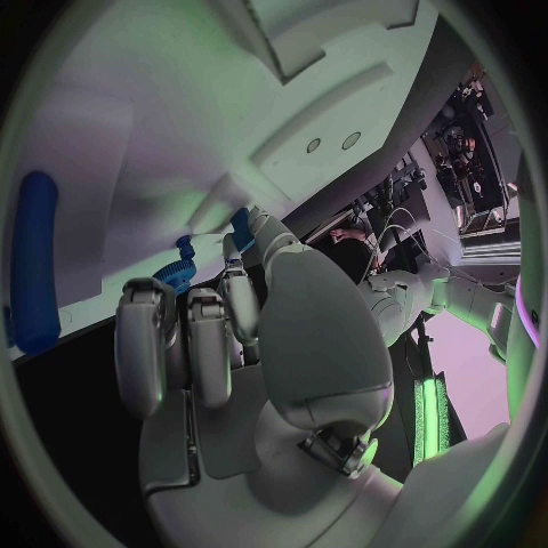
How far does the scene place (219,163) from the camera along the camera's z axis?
81mm

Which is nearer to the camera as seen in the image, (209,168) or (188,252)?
(209,168)

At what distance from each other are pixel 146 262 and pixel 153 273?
2.7 centimetres

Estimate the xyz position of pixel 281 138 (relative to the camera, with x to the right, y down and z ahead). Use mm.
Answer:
(7, -69, 84)

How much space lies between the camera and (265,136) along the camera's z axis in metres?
0.081

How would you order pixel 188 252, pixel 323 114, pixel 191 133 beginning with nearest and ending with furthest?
1. pixel 191 133
2. pixel 323 114
3. pixel 188 252

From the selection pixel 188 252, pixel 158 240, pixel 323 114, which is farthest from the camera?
pixel 188 252

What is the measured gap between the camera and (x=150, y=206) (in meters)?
0.071

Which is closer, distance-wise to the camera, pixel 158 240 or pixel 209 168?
pixel 209 168

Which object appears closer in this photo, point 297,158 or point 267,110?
point 267,110

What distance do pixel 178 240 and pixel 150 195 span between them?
62 millimetres

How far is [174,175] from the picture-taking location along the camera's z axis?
66 millimetres

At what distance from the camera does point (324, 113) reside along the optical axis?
2.86 inches

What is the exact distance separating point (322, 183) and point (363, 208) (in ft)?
3.874

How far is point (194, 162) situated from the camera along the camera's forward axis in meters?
0.068

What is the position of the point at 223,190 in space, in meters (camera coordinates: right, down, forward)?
(-0.032, -0.046, 0.097)

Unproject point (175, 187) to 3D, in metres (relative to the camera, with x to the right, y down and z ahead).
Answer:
(-0.054, -0.040, 0.074)

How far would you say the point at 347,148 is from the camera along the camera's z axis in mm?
125

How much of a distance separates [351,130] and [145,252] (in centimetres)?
19.0

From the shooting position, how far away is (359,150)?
14.1 cm

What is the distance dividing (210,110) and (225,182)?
4.6 centimetres

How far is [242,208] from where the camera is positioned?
131 mm
